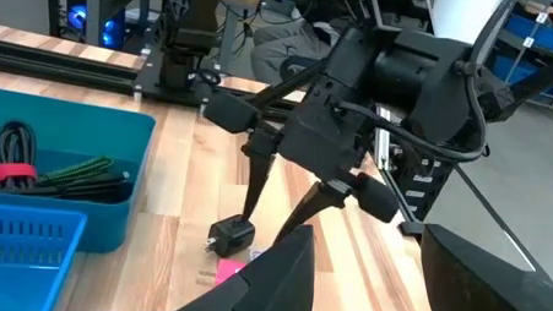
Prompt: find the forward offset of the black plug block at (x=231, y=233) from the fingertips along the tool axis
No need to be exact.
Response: 11 inches along the approach axis.

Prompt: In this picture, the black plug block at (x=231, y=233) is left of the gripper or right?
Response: Pretty sure it's left.

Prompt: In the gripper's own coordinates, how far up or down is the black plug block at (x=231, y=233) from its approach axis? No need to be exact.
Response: Go 6 inches down.

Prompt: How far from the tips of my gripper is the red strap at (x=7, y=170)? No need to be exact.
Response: I'd put it at 17 inches.

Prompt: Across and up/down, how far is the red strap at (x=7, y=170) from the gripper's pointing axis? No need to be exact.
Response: Move 13 inches left and 3 inches down.

